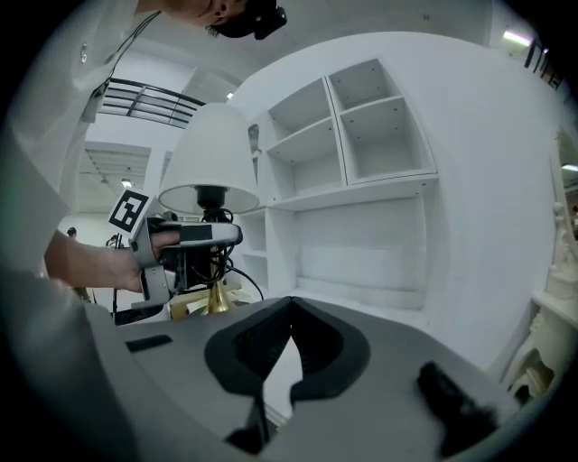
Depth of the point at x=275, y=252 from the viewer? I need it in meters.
About 0.728 m from the camera.
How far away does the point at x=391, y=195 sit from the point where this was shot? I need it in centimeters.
The camera is 48.5 cm from the point at x=391, y=195.
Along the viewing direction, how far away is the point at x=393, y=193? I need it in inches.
Its depth is about 18.1 in.
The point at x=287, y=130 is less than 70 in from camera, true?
yes
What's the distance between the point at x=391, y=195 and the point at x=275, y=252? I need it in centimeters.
It comes to 61.9 cm.
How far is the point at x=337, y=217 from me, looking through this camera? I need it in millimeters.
Somewhere near 717 mm.
